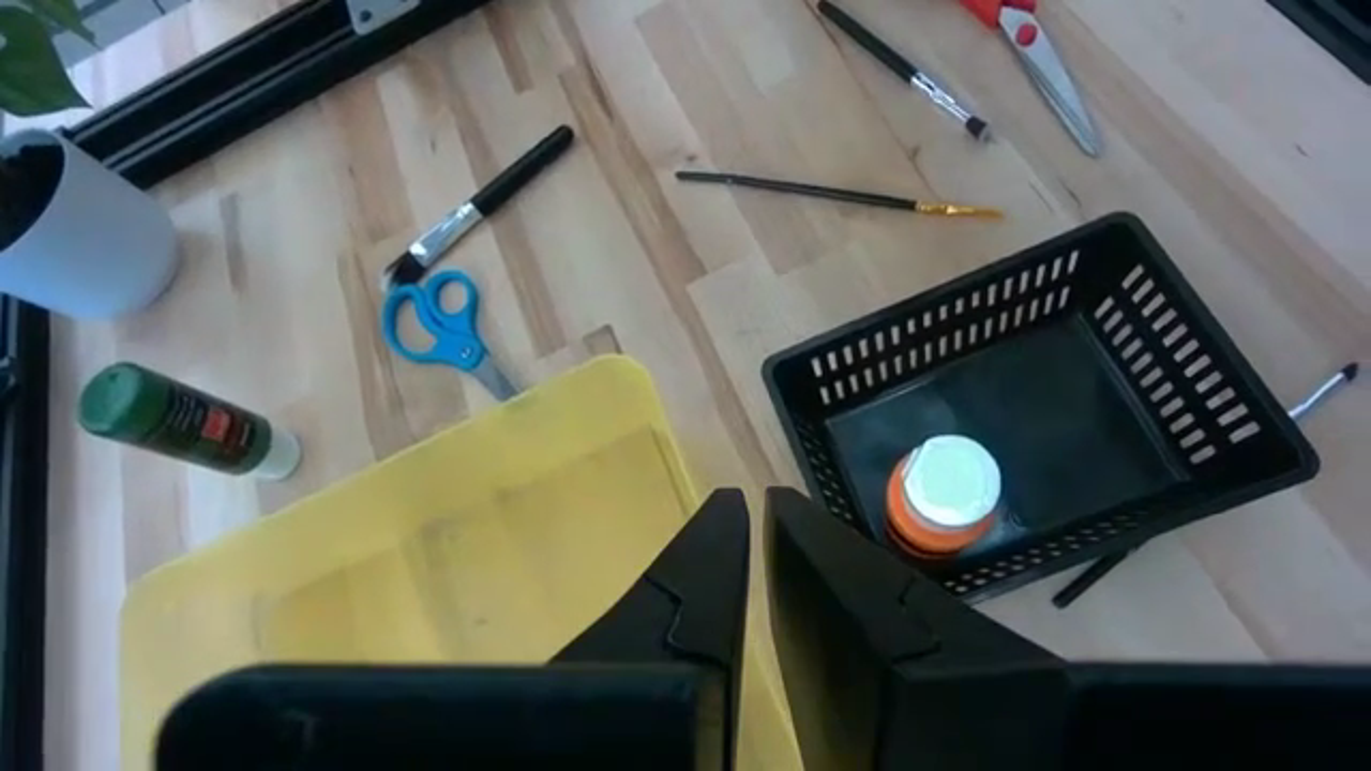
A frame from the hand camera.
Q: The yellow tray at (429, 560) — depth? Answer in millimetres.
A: about 342 millimetres
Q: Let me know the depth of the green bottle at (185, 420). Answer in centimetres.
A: about 31.5 centimetres
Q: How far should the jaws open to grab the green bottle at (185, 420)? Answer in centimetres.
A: about 3.3 centimetres
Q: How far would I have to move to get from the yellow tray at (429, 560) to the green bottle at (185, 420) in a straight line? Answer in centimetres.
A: about 12.7 centimetres
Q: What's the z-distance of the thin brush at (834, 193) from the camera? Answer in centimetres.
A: about 35.6 centimetres
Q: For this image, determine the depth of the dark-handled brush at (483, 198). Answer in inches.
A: about 15.9 inches
